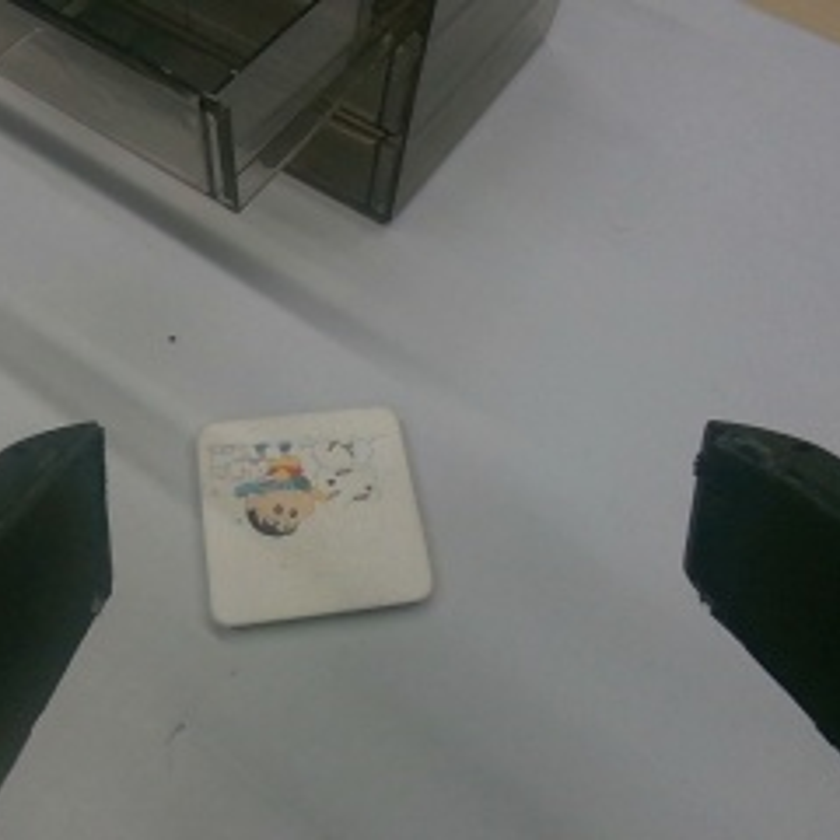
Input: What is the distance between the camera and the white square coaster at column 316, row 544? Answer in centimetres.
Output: 20.1 centimetres from the camera.
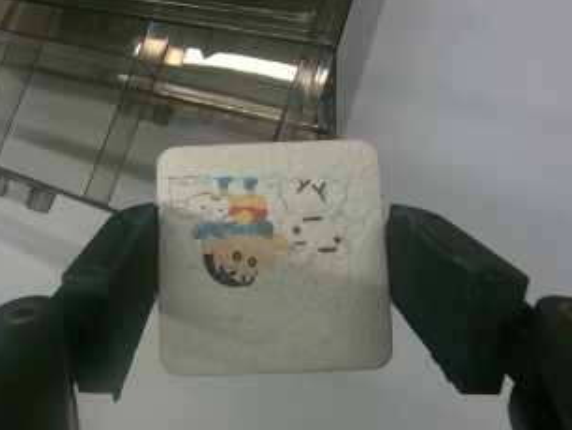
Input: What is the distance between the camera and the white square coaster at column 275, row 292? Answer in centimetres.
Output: 8.5 centimetres from the camera.
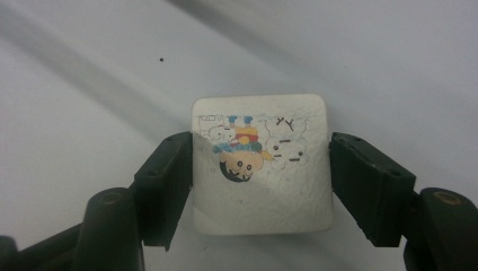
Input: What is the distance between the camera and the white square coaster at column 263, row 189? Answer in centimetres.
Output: 8.5 centimetres from the camera.
